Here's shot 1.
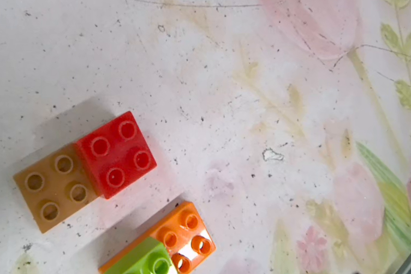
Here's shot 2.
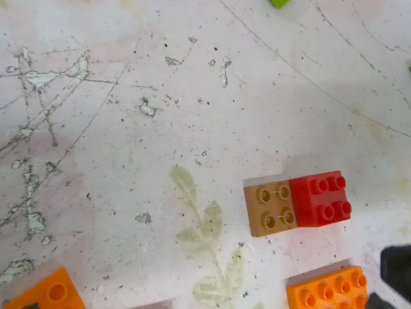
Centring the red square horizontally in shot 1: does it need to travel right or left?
Right
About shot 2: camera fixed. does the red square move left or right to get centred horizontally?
Left
